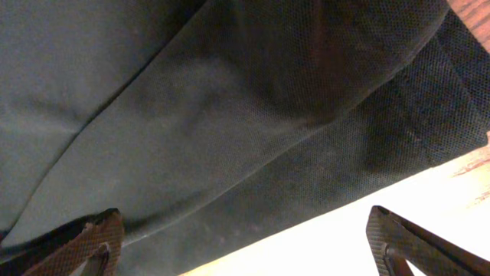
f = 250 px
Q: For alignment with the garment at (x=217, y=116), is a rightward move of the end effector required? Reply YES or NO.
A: NO.
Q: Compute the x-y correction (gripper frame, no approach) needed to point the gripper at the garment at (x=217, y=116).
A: Left 0.014 m, then up 0.025 m.
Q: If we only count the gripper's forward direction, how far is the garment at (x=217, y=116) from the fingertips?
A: 0.057 m.
